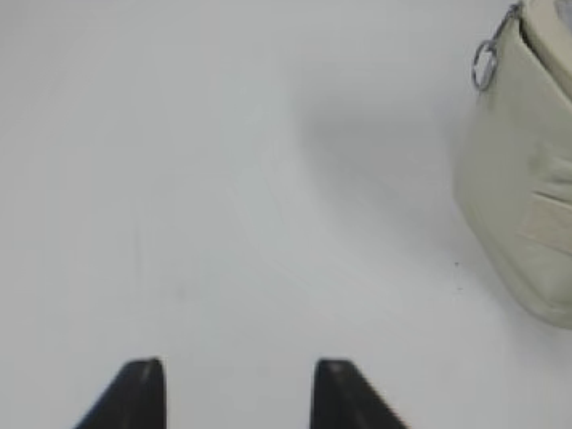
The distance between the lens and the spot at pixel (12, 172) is 0.493 m.
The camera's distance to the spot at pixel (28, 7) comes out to 0.631 m.
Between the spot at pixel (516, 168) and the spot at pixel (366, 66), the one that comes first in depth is the spot at pixel (516, 168).
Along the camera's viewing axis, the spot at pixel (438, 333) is 0.433 m out.
